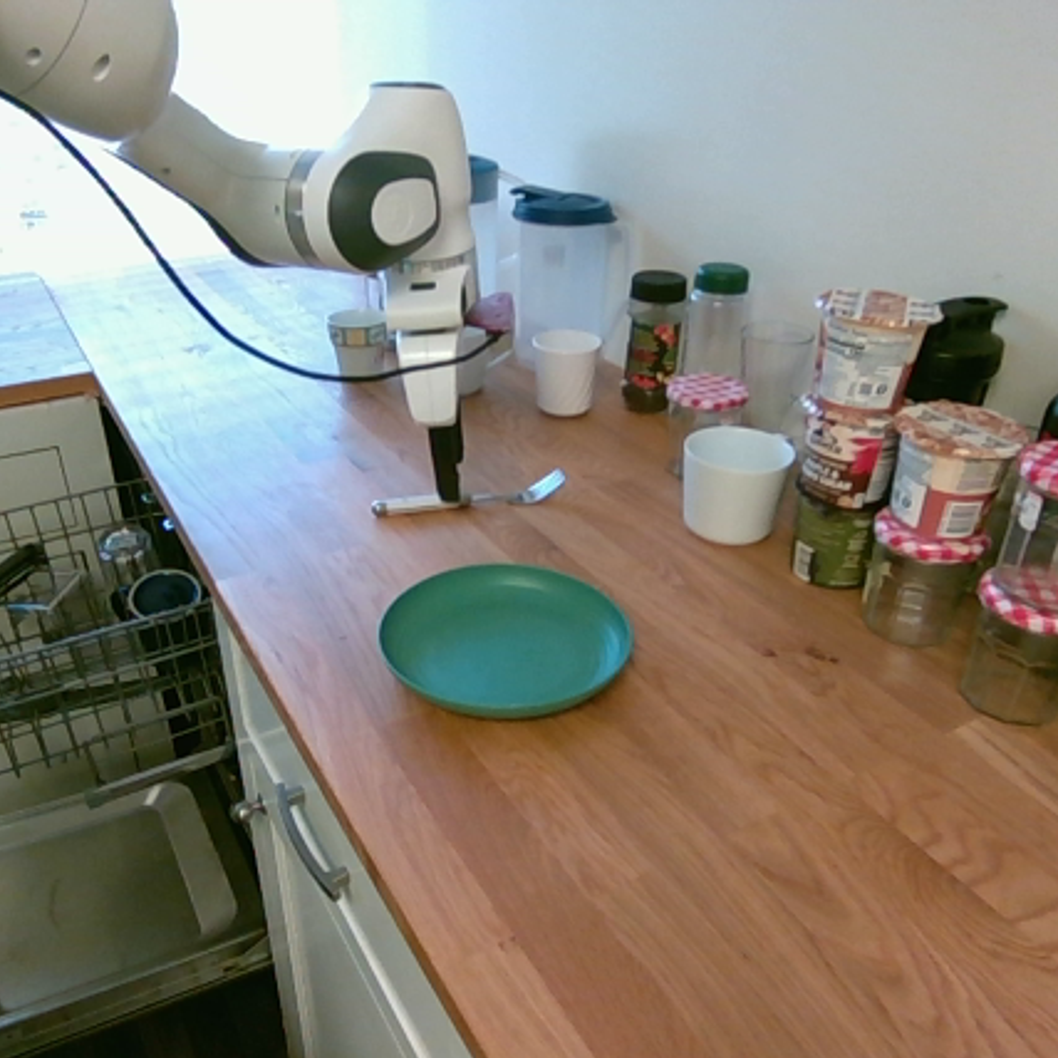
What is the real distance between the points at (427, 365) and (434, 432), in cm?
8.2
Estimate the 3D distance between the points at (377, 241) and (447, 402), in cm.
14.2
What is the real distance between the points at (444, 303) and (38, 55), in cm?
34.1
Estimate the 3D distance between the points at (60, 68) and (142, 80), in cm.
4.5
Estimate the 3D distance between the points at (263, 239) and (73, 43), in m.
0.248
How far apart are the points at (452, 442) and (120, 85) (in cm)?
39.7
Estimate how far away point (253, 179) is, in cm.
73.4
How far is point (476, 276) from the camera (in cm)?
82.3
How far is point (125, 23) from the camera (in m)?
0.518
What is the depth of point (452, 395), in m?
0.790
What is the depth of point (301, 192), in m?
0.702
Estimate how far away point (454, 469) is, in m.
0.876
